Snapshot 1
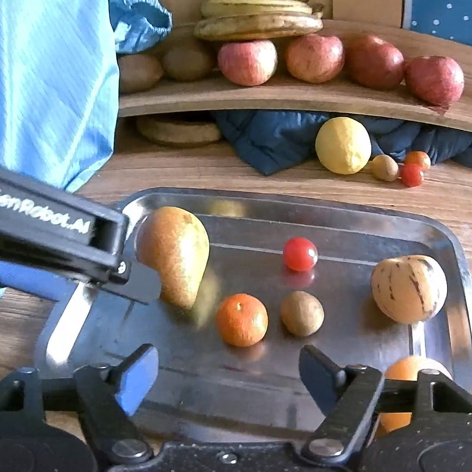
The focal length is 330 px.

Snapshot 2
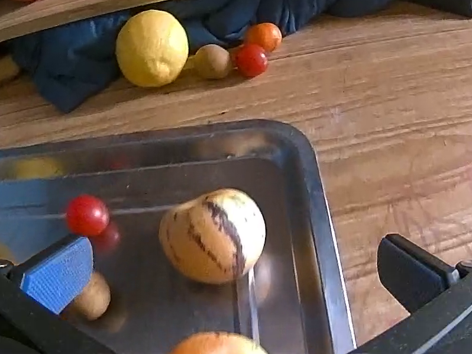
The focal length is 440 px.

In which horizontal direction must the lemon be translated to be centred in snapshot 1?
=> left
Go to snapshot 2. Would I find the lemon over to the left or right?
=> left
